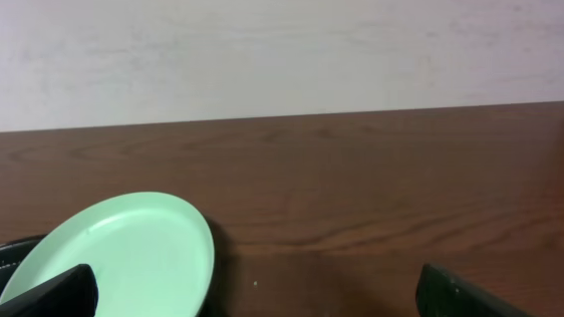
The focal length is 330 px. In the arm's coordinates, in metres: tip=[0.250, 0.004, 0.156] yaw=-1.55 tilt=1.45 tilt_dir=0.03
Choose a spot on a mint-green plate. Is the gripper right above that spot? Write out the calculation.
Mint-green plate: pixel (138, 235)
Spot straight below the gripper: below the image
Offset right in the image ≈ -0.124 m
Offset up in the image ≈ 0.176 m
Image right, in the arm's axes = (cos(yaw), sin(yaw)) = (cos(-1.55), sin(-1.55)) = (0.021, -1.000)
Image up, in the arm's axes = (-sin(yaw), cos(yaw)) = (1.000, 0.021)
Move = offset right · image right + offset up · image up = -0.124 · (0.021, -1.000) + 0.176 · (1.000, 0.021) = (0.173, 0.128) m
Target = tip + move = (0.250, 0.004) + (0.173, 0.128) = (0.423, 0.132) m
Distance to move = √(0.173² + 0.128²) = 0.215 m
Lined up (within 0.02 m)? 0.215 ≥ 0.02, so no
